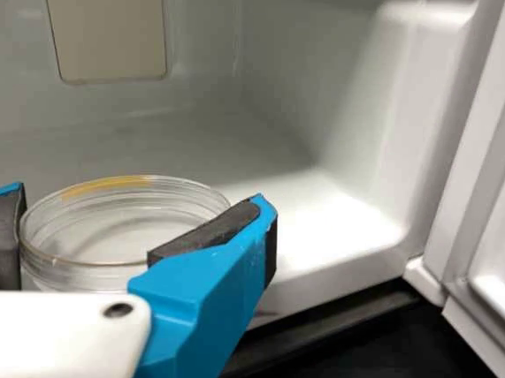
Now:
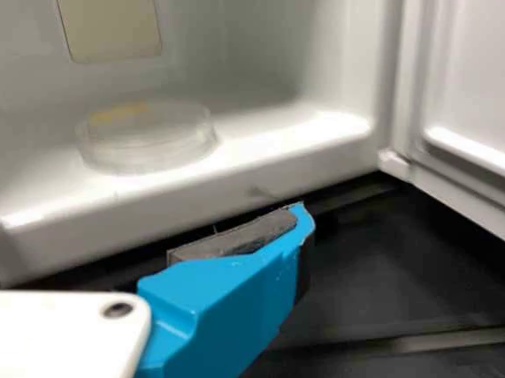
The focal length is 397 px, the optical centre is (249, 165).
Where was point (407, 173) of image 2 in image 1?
[435, 296]
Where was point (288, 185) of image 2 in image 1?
[302, 303]
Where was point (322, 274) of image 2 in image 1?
out of view
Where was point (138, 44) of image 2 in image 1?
[140, 69]
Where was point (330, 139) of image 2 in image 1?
[354, 248]
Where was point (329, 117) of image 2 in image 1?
[351, 206]
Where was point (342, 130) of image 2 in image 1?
[368, 232]
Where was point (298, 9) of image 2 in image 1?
[330, 71]
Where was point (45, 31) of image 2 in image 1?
[35, 45]
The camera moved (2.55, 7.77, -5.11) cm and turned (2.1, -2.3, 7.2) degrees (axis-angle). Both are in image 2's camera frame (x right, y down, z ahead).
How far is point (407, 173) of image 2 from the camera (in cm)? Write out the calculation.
Match in image 1: (435, 296)
Lens distortion: small
Without the rotation = (435, 296) rotated by (-2.1, 2.3, -7.2) degrees = (474, 289)
Disparity in y = 289 - 173 = 116 px
Pixels from centre = 289 - 165 = 124 px
Depth = (focal length * move down - pixels from centre * move ahead) / disparity = (397 * 7.77 - 124 * (-5.11)) / 116 = (3084.69 - (-633.64)) / 116 = 3718.33 / 116 = 32.1 cm
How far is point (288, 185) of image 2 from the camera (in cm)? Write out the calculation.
Match in image 1: (302, 303)
Lens distortion: small
Without the rotation = (302, 303) rotated by (-2.1, 2.3, -7.2) degrees = (337, 312)
Disparity in y = 312 - 185 = 127 px
Pixels from centre = 312 - 165 = 147 px
Depth = (focal length * move down - pixels from centre * move ahead) / disparity = (397 * 7.77 - 147 * (-5.11)) / 127 = (3084.69 - (-751.17)) / 127 = 3835.86 / 127 = 30.2 cm
